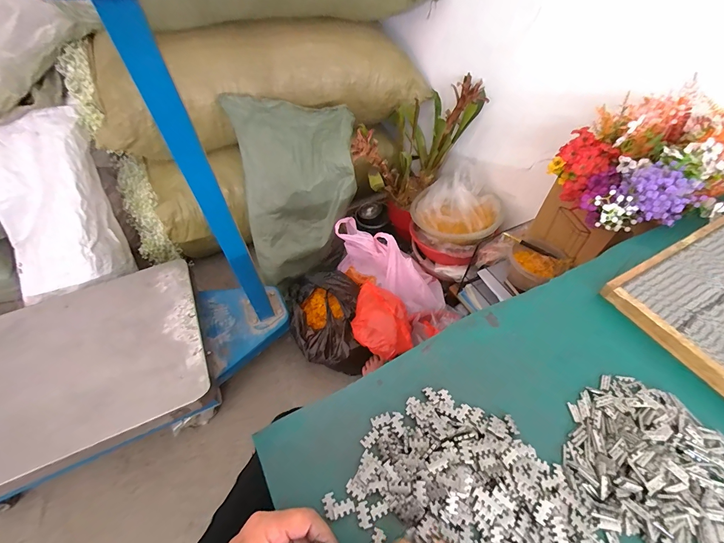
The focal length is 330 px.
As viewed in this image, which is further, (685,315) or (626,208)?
(626,208)

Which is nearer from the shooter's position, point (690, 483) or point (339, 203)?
point (690, 483)

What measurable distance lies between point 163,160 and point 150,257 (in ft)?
1.223

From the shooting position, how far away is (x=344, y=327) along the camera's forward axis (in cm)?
100.0

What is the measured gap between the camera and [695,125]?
1.859 ft

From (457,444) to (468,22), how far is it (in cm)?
111.2

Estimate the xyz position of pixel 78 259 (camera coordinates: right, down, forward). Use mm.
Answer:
(-938, -41, 1080)

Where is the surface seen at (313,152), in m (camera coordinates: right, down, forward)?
(-0.149, -0.365, 1.001)

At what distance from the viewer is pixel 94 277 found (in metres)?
1.085

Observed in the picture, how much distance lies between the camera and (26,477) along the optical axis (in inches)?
28.52

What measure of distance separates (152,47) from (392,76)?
0.891 m

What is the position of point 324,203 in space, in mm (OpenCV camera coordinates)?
(-122, -218, 1049)

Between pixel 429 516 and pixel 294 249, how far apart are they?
902mm

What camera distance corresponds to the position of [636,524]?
31.3 centimetres

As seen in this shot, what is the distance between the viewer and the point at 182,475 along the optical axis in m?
0.945

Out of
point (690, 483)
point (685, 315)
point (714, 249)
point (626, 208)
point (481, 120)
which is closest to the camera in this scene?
point (690, 483)

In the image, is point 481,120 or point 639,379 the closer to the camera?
point 639,379

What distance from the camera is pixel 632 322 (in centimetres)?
44.9

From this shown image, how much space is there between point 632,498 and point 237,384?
1070 mm

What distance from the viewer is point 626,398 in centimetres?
38.2

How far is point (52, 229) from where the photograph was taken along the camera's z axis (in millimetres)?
1085

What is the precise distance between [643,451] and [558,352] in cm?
12.5

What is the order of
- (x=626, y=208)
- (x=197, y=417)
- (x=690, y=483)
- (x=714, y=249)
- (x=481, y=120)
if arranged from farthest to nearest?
(x=481, y=120) > (x=197, y=417) > (x=626, y=208) > (x=714, y=249) > (x=690, y=483)
